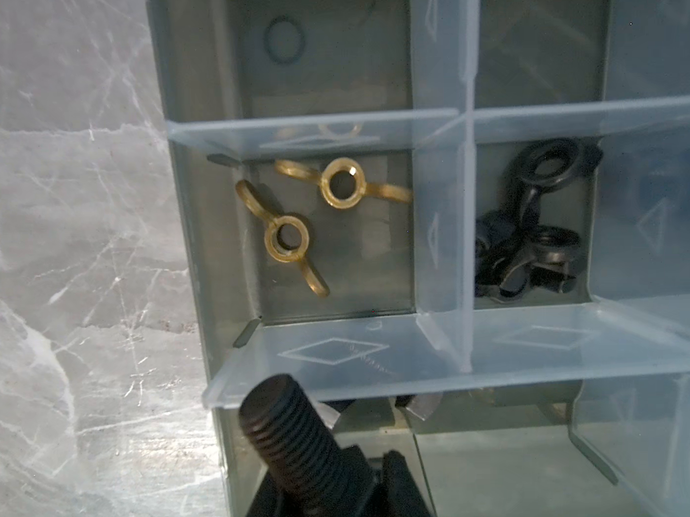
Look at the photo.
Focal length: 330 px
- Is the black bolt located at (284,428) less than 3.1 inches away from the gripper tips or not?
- Yes
